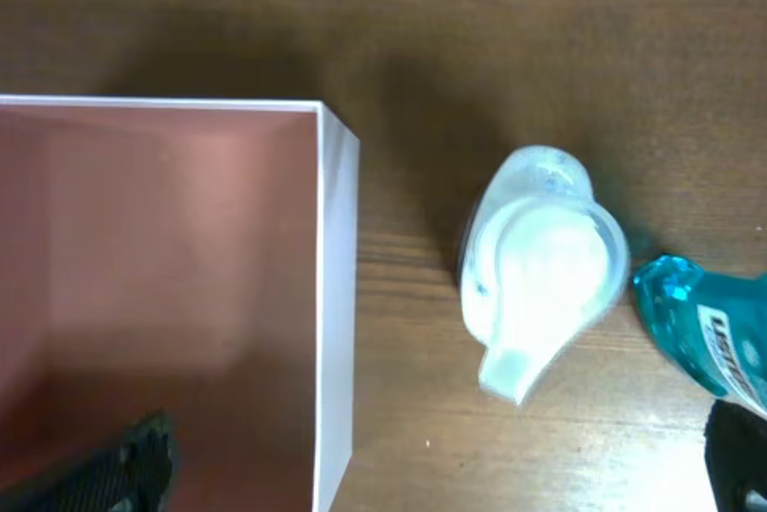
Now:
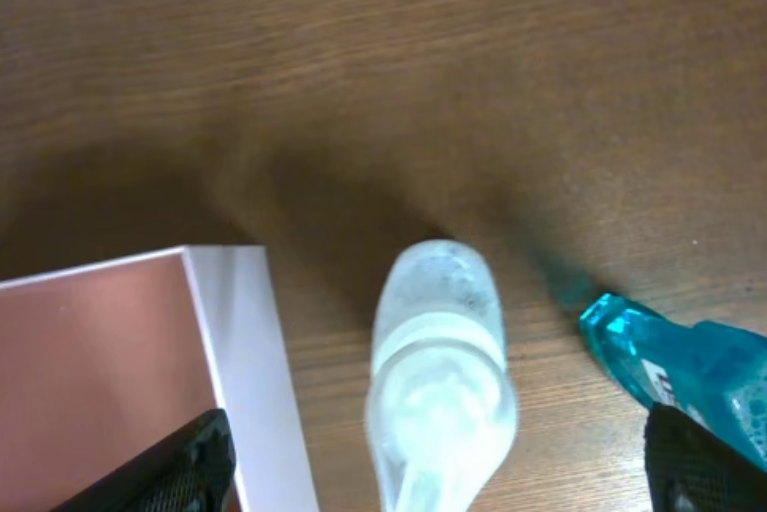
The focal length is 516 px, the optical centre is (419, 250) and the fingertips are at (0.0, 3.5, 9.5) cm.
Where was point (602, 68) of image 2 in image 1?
[714, 45]
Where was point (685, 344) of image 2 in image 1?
[751, 288]
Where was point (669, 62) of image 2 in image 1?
out of view
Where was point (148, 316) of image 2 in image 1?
[241, 178]
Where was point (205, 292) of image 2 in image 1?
[325, 151]
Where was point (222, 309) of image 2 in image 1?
[332, 174]
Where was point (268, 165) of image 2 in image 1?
[381, 65]
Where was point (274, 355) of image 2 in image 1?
[350, 240]
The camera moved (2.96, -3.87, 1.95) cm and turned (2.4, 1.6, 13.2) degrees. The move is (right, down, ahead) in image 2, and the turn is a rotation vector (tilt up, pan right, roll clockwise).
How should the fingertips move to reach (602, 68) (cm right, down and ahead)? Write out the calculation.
In image 1: (714, 45)
Lens distortion: small
With the camera's turn undone = (714, 45) rotated by (-2.4, -1.6, -13.2) degrees = (640, 14)
Parallax in y = 14 - 68 = -54 px
Pixels from centre = 14 - 250 = -236 px
Depth = (focal length × move down - pixels from centre × move ahead) / parallax = (516 × (-3.87) - (-236) × 1.95) / (-54) = (-1996.92 - (-460.2)) / (-54) = -1536.72 / (-54) = 28.5 cm
Right of the camera = (x - centre x) × depth / focal length = (602 - 419) × 28.5 / 516 = 10.1 cm
Down from the camera = (y - centre y) × depth / focal length = (68 - 250) × 28.5 / 516 = -10.1 cm
From the fingertips = (right, down, depth) - fingertips = (10.1, -10.1, 28.5) - (0.0, 3.5, 9.5) = (10.1, -13.6, 19.0) cm
Would the fingertips close on that exact spot? no
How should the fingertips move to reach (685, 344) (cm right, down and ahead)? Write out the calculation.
In image 1: (751, 288)
Lens distortion: small
With the camera's turn undone = (751, 288) rotated by (-2.4, -1.6, -13.2) degrees = (734, 235)
Parallax in y = 235 - 344 = -109 px
Pixels from centre = 235 - 250 = -15 px
Depth = (focal length × move down - pixels from centre × move ahead) / parallax = (516 × (-3.87) - (-15) × 1.95) / (-109) = (-1996.92 - (-29.25)) / (-109) = -1967.67 / (-109) = 18.1 cm
Right of the camera = (x - centre x) × depth / focal length = (685 - 419) × 18.1 / 516 = 9.3 cm
Down from the camera = (y - centre y) × depth / focal length = (344 - 250) × 18.1 / 516 = 3.3 cm
From the fingertips = (right, down, depth) - fingertips = (9.3, 3.3, 18.1) - (0.0, 3.5, 9.5) = (9.3, -0.2, 8.6) cm
Would the fingertips close on that exact spot? no
